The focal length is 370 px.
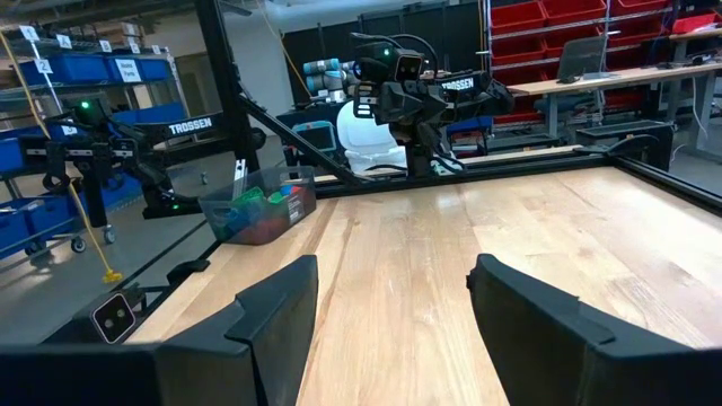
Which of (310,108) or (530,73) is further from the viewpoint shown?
(530,73)

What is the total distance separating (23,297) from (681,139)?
541.7cm

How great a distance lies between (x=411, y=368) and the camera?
1.017ft

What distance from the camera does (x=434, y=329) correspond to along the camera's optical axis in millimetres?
351

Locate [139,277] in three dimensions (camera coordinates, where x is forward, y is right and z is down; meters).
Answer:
(2.519, -1.561, 0.501)

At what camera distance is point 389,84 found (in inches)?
22.43

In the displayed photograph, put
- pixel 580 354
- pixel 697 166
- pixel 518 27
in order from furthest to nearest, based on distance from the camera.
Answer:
pixel 518 27
pixel 697 166
pixel 580 354

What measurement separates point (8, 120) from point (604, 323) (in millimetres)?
4366

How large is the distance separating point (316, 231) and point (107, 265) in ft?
9.023

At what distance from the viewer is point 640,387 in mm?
50

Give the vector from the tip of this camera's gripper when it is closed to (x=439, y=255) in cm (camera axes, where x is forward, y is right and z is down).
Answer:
(37.4, 9.0, 4.7)

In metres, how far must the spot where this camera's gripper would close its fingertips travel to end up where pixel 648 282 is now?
0.384

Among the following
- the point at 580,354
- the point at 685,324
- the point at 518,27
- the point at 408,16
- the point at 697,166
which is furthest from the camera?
the point at 408,16

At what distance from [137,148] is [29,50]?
133.98 inches

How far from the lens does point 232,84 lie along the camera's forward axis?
725mm

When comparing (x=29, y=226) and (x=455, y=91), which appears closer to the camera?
(x=455, y=91)

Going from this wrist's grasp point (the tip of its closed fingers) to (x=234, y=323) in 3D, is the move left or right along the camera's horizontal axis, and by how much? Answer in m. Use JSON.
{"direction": "left", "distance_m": 0.033}

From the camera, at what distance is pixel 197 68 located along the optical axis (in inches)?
164.86

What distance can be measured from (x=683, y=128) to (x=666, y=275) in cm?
385.5

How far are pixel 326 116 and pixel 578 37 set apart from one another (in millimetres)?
2730

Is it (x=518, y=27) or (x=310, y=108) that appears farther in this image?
(x=518, y=27)

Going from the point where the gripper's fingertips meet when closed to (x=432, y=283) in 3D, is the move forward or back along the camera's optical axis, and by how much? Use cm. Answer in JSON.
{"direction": "forward", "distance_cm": 31.7}

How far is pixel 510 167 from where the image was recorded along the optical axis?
738mm

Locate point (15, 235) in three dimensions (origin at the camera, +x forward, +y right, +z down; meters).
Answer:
(3.109, -2.998, 0.250)

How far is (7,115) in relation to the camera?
3.104 metres

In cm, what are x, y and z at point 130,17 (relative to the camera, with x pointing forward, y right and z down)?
(411.8, -266.3, -215.1)

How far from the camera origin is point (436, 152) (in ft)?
2.480
